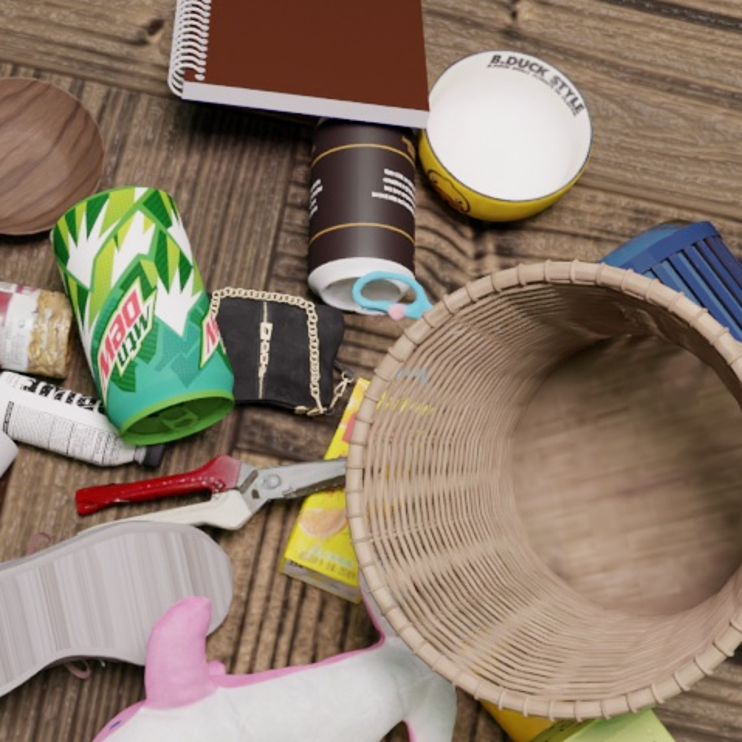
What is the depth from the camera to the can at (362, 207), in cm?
96.2
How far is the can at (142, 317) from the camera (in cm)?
88.5
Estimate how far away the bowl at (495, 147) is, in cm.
98.5
